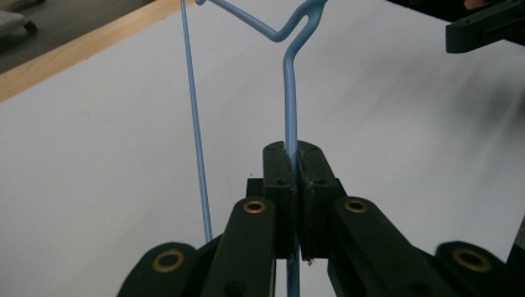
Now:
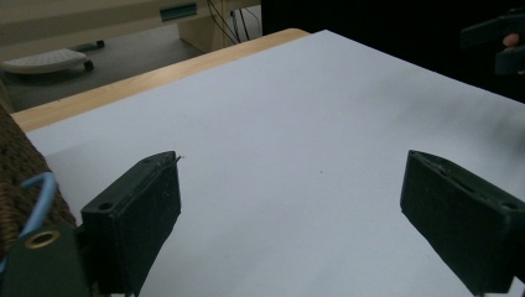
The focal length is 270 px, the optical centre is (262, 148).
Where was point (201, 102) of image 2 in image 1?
[111, 90]
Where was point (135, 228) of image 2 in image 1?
on the gripper
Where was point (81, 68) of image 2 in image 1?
[22, 32]
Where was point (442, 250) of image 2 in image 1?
on the gripper
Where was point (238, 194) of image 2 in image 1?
[147, 220]
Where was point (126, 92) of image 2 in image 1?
[25, 84]
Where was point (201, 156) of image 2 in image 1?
[105, 171]
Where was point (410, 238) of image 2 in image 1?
hidden
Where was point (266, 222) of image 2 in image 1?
hidden
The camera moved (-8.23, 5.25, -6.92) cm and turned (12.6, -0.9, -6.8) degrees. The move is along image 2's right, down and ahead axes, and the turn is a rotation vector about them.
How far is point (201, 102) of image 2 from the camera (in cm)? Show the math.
In image 1: (111, 90)
Lens distortion: small
With the camera's turn undone = (111, 90) rotated by (-12.6, 0.9, 6.8) degrees = (125, 134)
Parallax in x = 125 − 201 = -76 px
Pixels from centre = 125 − 262 = -137 px
Depth = (focal length × move right − pixels from centre × move ahead) ÷ parallax = (270 × (-8.23) − (-137) × (-6.92)) ÷ (-76) = (-2222.1 − 948.04) ÷ (-76) = -3170.14 ÷ (-76) = 41.7 cm
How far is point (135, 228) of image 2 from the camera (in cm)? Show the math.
In image 1: it moves with the camera, so can't triangulate
Depth ≈ 6.8 cm
